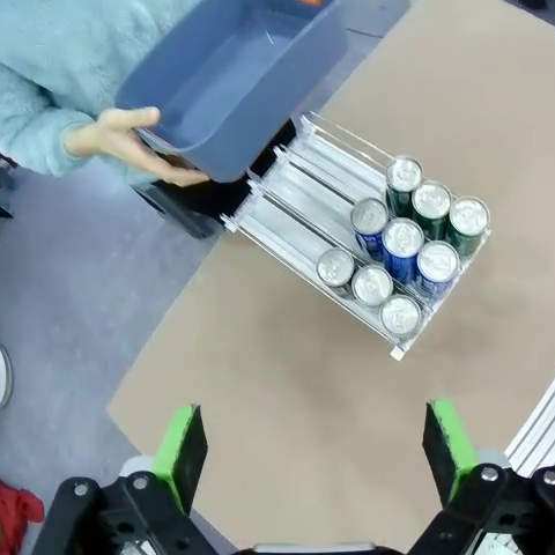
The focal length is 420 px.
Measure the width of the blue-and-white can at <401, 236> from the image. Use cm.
4.5 centimeters.
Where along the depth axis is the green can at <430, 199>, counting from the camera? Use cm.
51.9 centimeters.
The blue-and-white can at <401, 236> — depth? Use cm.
51.8 centimeters.
